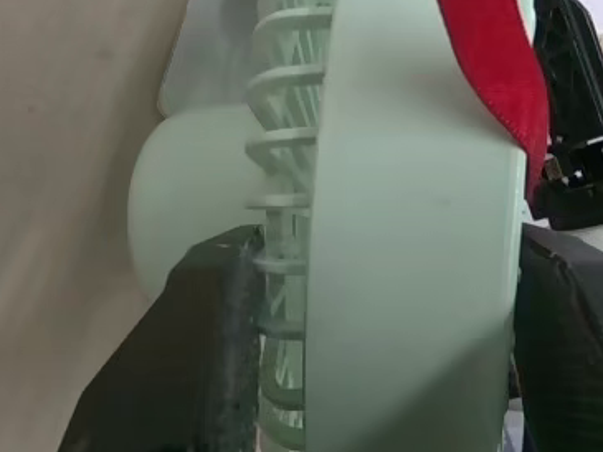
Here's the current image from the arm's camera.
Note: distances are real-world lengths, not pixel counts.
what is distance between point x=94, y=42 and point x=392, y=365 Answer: 9.7 cm
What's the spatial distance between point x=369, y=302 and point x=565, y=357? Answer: 2.3 cm
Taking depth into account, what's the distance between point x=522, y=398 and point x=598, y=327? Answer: 2.0 cm
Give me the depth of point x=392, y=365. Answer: 7.9 cm
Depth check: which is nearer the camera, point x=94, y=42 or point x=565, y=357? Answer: point x=565, y=357
